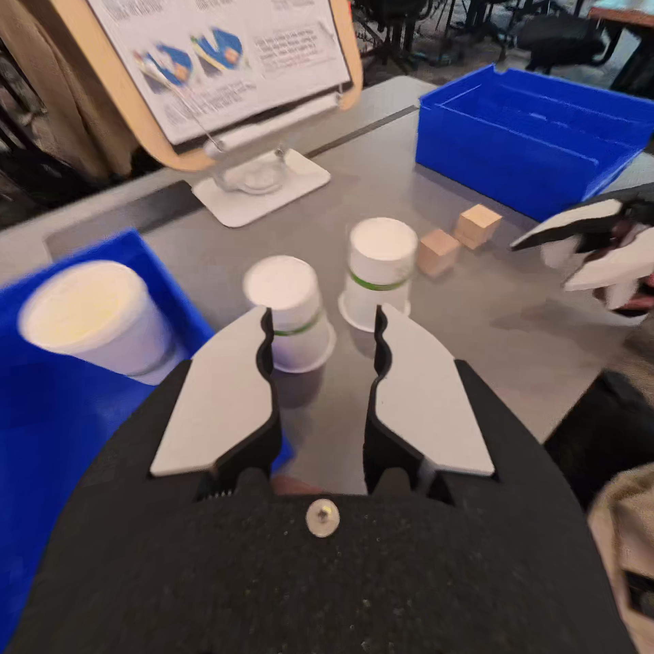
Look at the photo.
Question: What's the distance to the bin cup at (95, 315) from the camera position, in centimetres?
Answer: Approx. 22.3 cm

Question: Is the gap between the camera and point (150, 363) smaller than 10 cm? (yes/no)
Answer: No

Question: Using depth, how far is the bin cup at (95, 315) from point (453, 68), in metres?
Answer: Approx. 3.826 m

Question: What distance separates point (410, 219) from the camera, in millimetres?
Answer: Approx. 449 mm

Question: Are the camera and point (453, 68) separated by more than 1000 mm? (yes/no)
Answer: Yes

